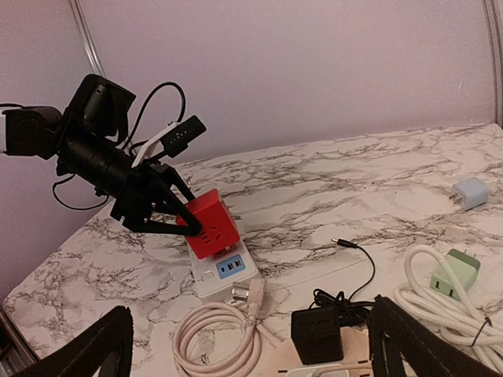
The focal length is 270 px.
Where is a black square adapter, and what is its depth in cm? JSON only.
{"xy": [315, 334], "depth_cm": 17.1}
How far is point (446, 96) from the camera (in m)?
0.502
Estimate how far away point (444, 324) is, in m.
0.165
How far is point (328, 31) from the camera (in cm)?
55.0
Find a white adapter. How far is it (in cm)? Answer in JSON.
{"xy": [215, 272], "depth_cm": 32.8}
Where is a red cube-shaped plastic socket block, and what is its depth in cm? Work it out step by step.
Pixel: (218, 233)
Opposite edges: (195, 199), (220, 251)
Apparent size = √((220 - 195)² + (251 - 199)²) = 58 px
Physical size ≈ 7.2 cm
Distance from the camera = focal length × physical size / apparent size = 270 × 7.2 / 58 = 33.5 cm
